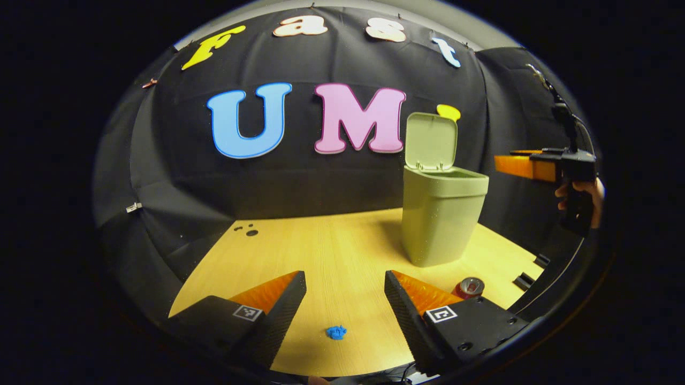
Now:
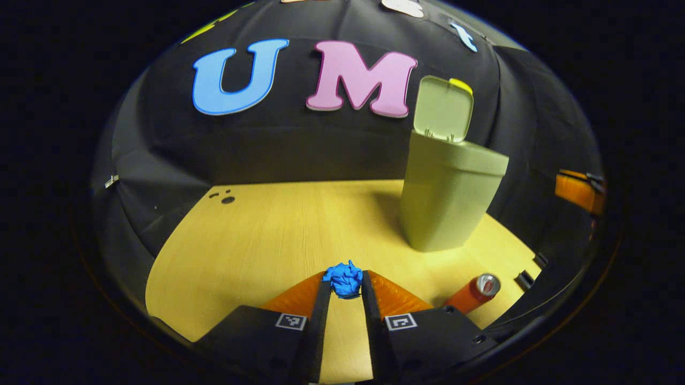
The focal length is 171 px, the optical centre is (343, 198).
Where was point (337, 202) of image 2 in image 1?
[348, 232]
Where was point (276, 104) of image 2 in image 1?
[288, 147]
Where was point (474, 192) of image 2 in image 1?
[459, 213]
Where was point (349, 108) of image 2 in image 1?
[351, 149]
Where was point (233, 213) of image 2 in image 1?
[257, 244]
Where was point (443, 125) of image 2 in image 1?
[432, 156]
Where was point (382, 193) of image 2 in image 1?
[387, 222]
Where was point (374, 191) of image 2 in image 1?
[380, 221]
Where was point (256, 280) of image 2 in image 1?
hidden
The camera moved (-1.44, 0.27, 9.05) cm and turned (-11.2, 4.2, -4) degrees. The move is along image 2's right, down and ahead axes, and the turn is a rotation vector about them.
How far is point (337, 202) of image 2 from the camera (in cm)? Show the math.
Same point in image 1: (348, 232)
Lens distortion: small
Corrected for the turn = (348, 232) rotated by (11.2, -4.2, 4) degrees = (334, 198)
Parallax in y = 198 - 202 = -4 px, too small to triangulate
Depth by eye ≈ 54.8 cm
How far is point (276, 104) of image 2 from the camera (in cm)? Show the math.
Same point in image 1: (288, 147)
Lens distortion: too large to triangulate
Depth by eye ≈ 40.9 cm
